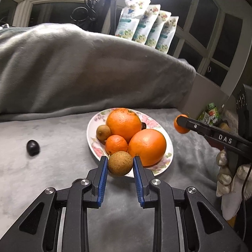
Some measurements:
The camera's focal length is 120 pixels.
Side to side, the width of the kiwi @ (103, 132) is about 0.026 m.
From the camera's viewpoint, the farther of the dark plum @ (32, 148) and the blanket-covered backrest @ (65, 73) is the blanket-covered backrest.
